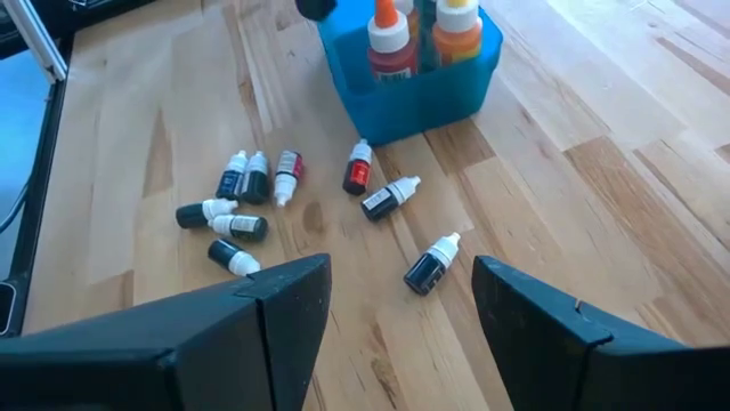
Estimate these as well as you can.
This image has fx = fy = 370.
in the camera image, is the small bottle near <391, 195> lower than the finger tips no
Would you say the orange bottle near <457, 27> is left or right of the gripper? right
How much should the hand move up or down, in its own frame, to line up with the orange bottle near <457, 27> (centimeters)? 8.1 cm up
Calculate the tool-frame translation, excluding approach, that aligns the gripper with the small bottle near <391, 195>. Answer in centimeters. 0.3 cm right, 3.3 cm down
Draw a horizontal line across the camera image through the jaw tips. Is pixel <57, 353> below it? yes
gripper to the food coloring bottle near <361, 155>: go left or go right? left
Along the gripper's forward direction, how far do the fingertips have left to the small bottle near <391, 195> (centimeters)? 16.2 cm
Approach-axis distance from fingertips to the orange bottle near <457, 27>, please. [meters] 0.182 m
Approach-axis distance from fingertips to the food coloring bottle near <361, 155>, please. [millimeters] 196 mm
